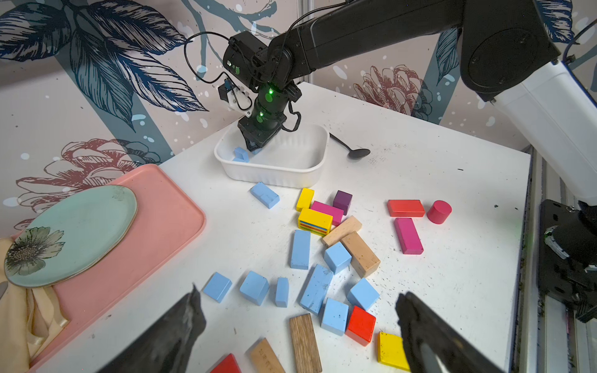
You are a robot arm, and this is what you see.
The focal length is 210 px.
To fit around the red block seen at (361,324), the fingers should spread 31 mm.
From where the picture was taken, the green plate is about 385 mm away.
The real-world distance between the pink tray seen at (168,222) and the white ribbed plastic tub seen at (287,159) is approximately 281 mm.
